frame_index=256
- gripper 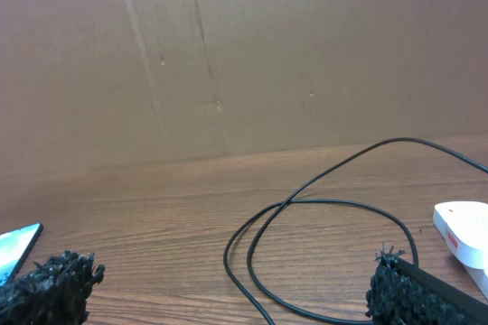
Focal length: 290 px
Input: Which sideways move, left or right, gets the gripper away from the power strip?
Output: Left
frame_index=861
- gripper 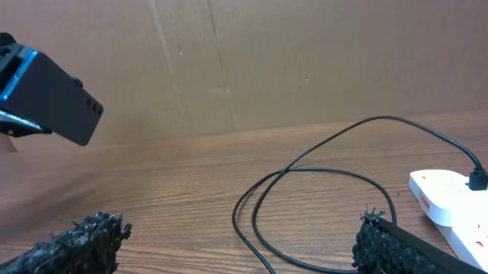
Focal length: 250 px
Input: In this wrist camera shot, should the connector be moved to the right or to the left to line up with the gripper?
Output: Left
